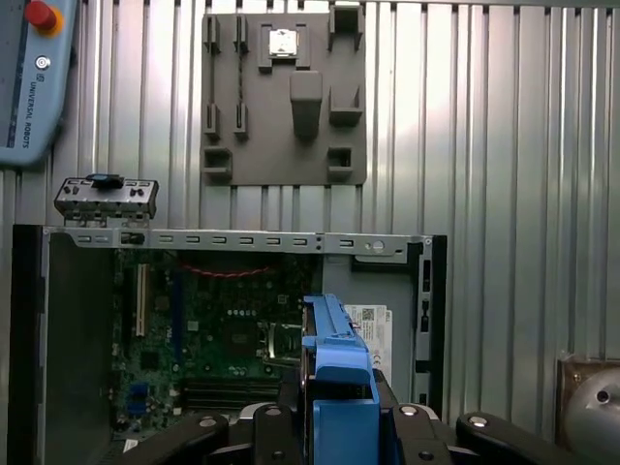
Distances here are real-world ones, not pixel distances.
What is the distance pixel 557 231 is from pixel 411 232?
0.190 metres

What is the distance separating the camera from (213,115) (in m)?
0.461

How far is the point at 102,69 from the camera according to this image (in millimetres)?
489

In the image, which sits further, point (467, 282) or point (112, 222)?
point (467, 282)

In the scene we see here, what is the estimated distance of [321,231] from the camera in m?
0.486

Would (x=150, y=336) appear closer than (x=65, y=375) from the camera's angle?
No

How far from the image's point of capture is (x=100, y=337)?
446mm

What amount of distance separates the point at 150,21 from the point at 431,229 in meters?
0.451

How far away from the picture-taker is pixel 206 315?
46.7 cm

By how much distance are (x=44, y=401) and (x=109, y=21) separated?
0.453m

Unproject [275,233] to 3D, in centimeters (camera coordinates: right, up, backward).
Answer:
(-2.8, 0.3, -31.4)

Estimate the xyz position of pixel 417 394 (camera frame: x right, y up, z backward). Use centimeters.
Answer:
(8.9, -13.2, -31.9)

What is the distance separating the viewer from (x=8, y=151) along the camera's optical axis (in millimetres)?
453

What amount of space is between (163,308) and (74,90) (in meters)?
0.305

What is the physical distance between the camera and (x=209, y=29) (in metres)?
0.462

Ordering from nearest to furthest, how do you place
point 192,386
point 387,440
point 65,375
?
point 387,440
point 65,375
point 192,386

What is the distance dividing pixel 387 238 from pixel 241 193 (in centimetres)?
23.7

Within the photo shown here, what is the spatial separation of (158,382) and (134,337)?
62mm

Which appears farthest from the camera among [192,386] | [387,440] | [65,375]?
[192,386]

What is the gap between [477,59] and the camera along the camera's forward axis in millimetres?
491

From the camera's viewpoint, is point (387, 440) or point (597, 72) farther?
point (597, 72)

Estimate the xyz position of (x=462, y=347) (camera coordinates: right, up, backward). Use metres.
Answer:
(0.195, -0.140, -0.487)

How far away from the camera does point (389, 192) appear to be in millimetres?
493
